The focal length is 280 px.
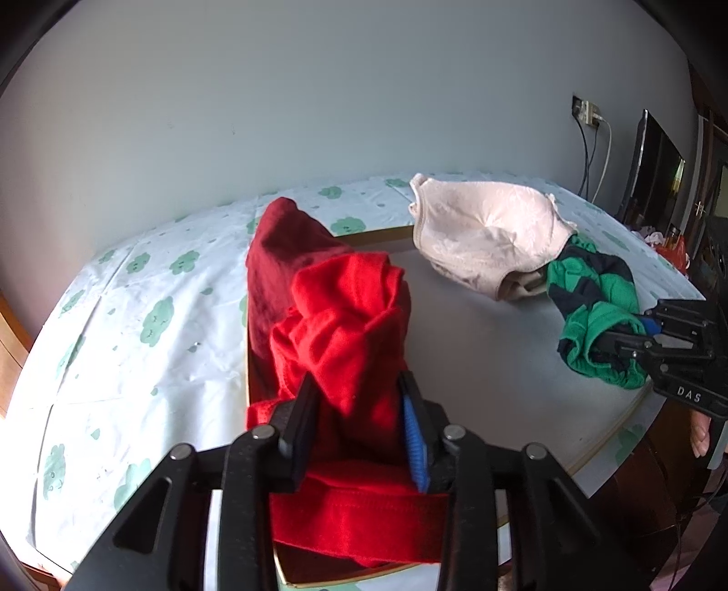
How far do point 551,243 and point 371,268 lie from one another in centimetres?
17.1

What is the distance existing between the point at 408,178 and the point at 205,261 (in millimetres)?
405

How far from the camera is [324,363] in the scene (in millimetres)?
97

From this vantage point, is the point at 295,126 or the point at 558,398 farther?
the point at 295,126

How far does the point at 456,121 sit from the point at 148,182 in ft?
2.08

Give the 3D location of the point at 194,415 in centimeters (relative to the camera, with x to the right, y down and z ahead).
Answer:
(-10.5, 6.8, 15.3)

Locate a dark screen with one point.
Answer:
[655, 168]

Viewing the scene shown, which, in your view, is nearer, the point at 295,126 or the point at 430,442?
the point at 430,442

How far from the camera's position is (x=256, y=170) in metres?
0.45

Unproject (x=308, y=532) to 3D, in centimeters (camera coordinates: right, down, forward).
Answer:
(-1.8, 8.5, 8.1)

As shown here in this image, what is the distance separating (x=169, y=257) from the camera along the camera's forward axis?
0.32m

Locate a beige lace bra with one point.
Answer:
(482,237)

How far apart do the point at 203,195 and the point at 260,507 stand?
546 mm

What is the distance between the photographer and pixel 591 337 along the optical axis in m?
0.14

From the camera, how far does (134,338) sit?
0.680 ft

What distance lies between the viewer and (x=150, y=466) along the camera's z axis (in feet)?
0.39

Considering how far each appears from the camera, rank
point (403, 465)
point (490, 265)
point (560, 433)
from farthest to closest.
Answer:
point (490, 265), point (560, 433), point (403, 465)

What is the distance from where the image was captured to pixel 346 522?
0.08 m

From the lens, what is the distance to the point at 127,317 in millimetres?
232
